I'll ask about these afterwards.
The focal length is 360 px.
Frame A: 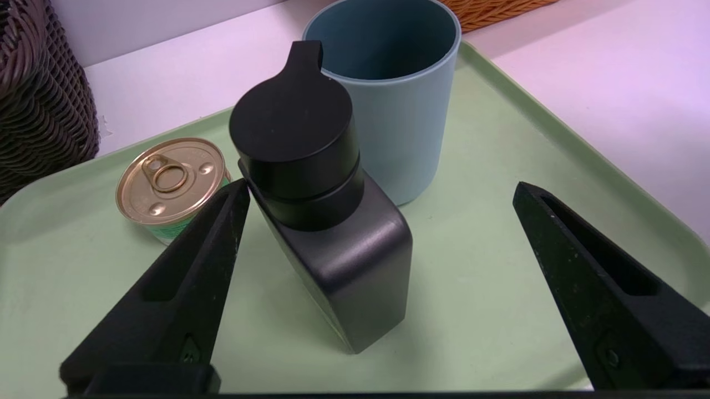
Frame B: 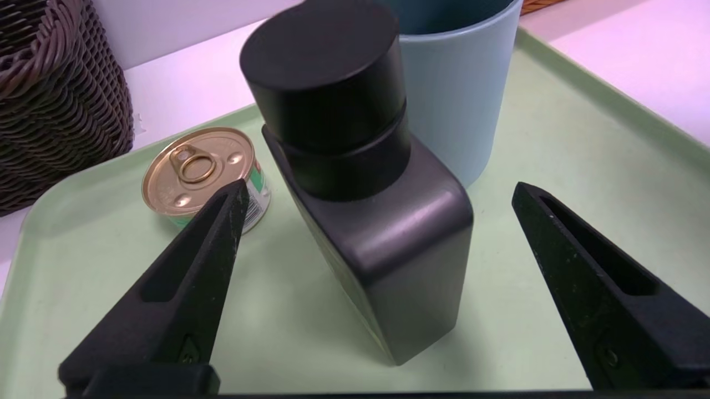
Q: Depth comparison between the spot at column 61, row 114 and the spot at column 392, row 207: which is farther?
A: The spot at column 61, row 114.
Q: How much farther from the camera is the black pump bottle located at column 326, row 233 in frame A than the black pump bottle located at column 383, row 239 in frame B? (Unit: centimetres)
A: 2.7 centimeters.
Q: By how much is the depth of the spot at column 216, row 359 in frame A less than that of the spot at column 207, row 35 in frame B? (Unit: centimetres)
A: 19.1 centimeters.
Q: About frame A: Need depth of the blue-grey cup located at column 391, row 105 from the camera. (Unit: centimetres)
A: 15.1 centimeters.
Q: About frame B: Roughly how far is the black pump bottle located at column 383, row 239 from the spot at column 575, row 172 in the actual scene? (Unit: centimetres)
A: 17.0 centimeters.
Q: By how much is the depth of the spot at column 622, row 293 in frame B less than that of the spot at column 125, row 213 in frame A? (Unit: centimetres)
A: 13.1 centimeters.
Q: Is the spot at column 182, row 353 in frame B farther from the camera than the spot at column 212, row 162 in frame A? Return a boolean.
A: False
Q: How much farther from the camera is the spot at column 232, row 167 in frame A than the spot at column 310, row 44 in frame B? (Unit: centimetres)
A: 19.4 centimeters.
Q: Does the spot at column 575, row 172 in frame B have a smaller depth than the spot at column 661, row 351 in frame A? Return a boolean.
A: False
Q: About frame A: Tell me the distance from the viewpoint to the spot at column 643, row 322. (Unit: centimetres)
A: 6.8 centimeters.
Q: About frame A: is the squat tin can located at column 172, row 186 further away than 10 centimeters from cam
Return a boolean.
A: True
